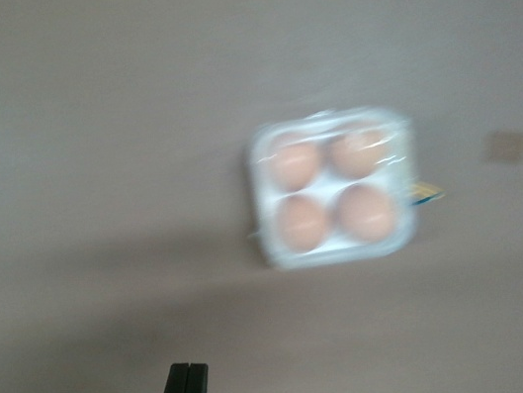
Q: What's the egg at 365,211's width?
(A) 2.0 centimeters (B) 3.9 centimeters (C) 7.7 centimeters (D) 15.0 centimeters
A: (B) 3.9 centimeters
